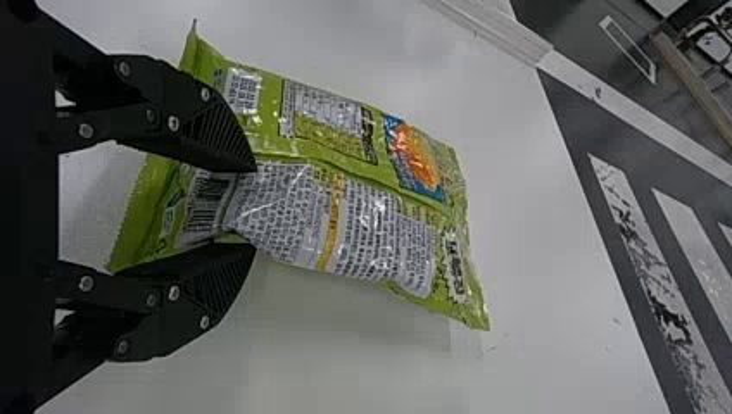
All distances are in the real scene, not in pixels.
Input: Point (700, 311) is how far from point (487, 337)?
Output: About 105.3 in
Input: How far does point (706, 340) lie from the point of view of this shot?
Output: About 80.0 in
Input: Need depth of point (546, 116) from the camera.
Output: About 22.4 in
